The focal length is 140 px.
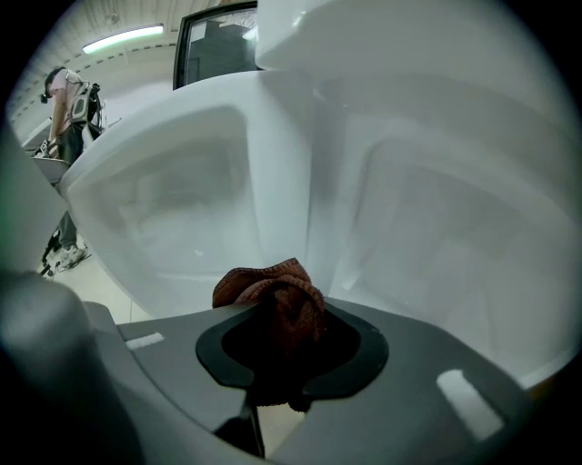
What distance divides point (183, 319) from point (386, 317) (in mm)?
111

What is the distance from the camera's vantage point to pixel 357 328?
55 millimetres

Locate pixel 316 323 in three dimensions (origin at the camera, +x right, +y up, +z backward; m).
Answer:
(0.015, -0.062, -0.077)

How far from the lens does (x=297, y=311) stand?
0.279ft

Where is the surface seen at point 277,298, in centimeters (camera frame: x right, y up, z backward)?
(-1.0, -4.9, -9.0)

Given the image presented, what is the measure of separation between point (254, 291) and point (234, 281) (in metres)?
0.020

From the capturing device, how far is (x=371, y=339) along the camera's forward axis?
0.046 metres

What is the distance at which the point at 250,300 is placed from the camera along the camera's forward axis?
3.56 inches

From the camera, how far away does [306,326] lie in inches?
3.06

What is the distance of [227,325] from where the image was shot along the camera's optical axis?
0.057 metres

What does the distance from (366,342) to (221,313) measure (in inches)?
3.03

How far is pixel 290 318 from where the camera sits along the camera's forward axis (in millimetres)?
84

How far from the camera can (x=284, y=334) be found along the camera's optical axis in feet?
0.263

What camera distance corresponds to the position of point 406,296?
202 mm

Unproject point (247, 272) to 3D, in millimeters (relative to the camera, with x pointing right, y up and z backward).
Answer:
(-35, -35, -101)

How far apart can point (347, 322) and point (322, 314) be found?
2.1cm

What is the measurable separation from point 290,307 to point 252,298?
29mm
